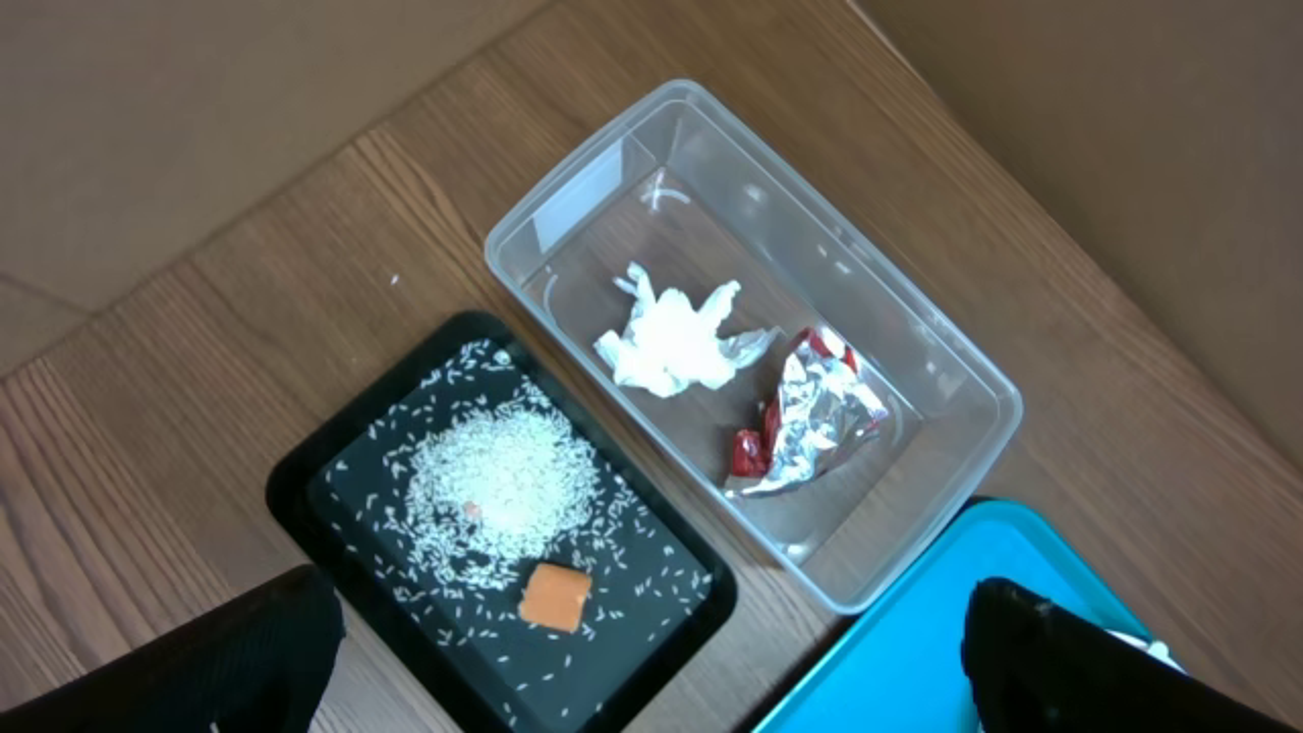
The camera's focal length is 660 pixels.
[request] When the orange cube at [554, 597] is moved to the red sachet, is the motion up or down in the image? Format: JSON
[reply] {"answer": "up"}
[request] Horizontally in the photo, is the path from the black tray at [336, 512] to the napkin at [683, 345] to the right or to the left? Format: JSON
[reply] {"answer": "right"}
[request] Relative to the black tray at [336, 512], which way is the red sachet in the photo: right or left? Format: JSON
[reply] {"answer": "right"}
[request] In the image, does the black tray at [336, 512] appear up or down from the napkin at [683, 345]? Format: JSON
[reply] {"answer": "down"}
